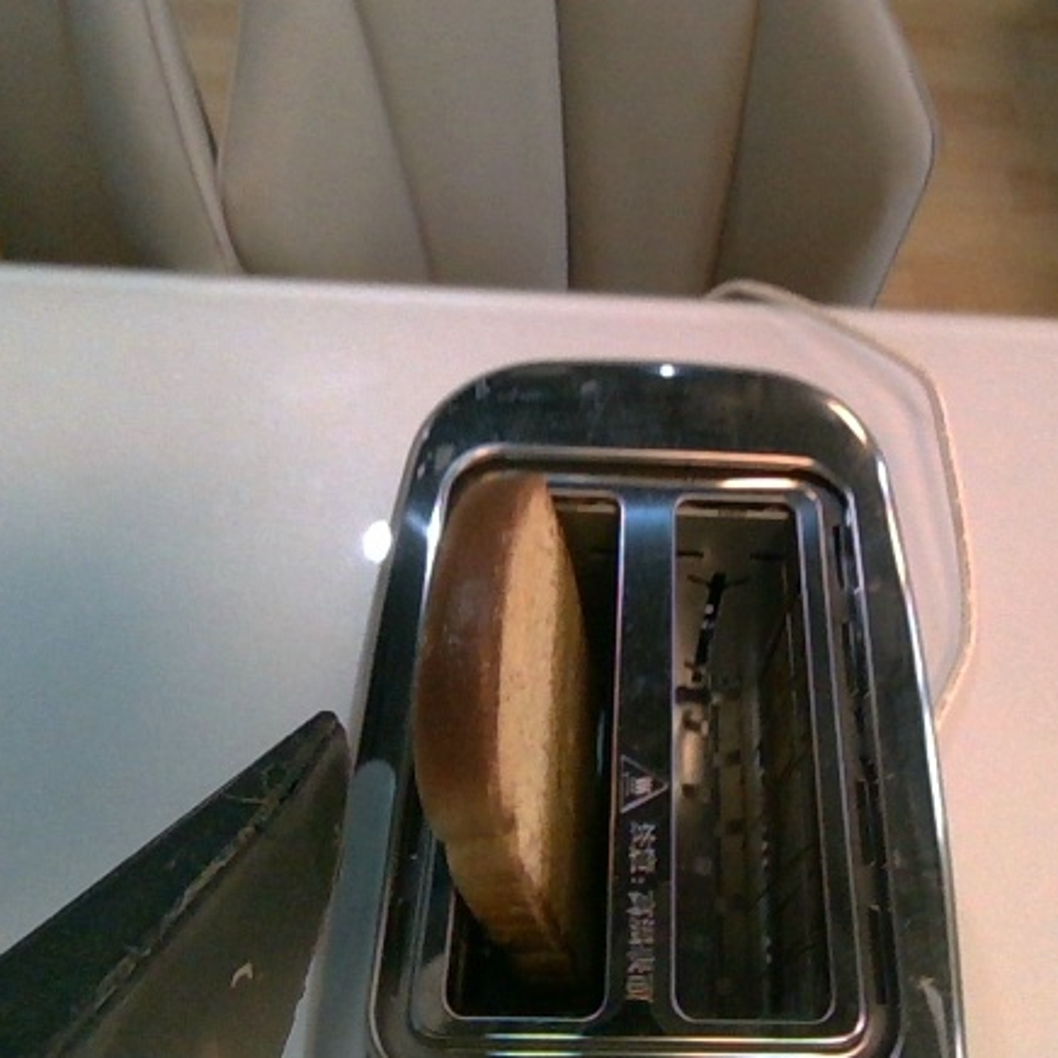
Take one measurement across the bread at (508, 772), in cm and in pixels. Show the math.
Physical size ≈ 13.2 cm
Edge pixels: (502, 471), (512, 964)
Size in pixels = √((512 - 502)² + (964 - 471)²) = 493 px
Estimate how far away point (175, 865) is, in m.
0.07
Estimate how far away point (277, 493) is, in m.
0.52
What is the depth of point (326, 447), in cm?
53.8
